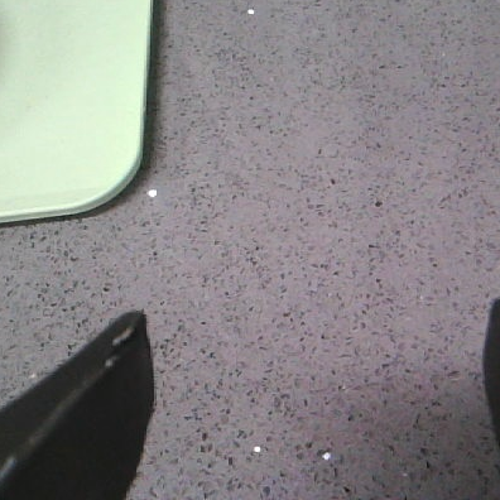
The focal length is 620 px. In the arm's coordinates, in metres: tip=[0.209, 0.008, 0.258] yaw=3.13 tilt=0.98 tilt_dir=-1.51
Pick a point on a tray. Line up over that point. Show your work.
Tray: at (30, 99)
Where the gripper would land: (380, 493)
Gap right in the image ≈ -0.187 m
Gap up in the image ≈ 0.214 m
Image right, in the arm's axes = (cos(yaw), sin(yaw)) = (cos(3.13), sin(3.13)) = (-1.000, 0.012)
Image up, in the arm's axes = (-sin(yaw), cos(yaw)) = (-0.012, -1.000)
Move = gap right · image right + gap up · image up = -0.187 · (-1.000, 0.012) + 0.214 · (-0.012, -1.000) = (0.184, -0.216) m
Goal = tip + move = (0.209, 0.008) + (0.184, -0.216) = (0.393, -0.208) m
Length of the move = √(0.184² + (-0.216)²) = 0.284 m
Lined up before the move (within 0.02 m)? 0.284 ≥ 0.02, so no
